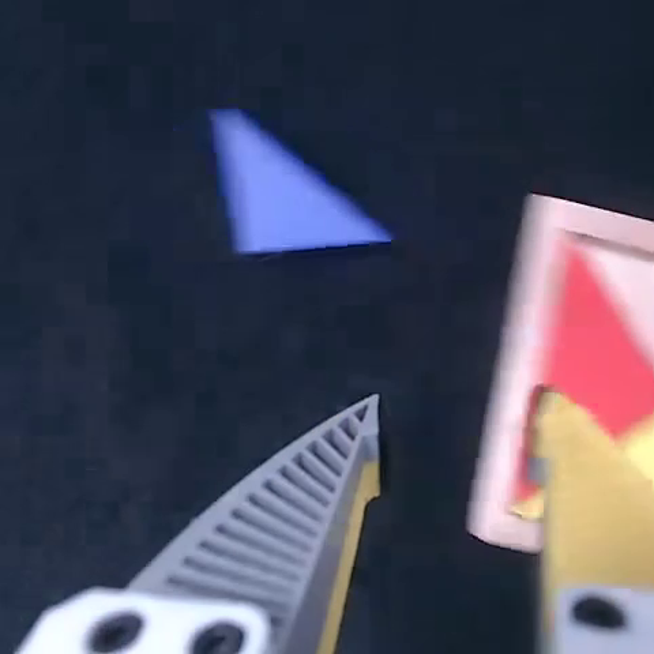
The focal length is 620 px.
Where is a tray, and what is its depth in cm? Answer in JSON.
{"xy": [653, 239], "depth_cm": 21.6}
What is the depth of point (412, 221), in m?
0.214
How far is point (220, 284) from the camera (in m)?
0.213
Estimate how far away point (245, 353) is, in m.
0.215
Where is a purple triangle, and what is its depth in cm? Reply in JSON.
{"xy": [278, 205], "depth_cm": 20.7}
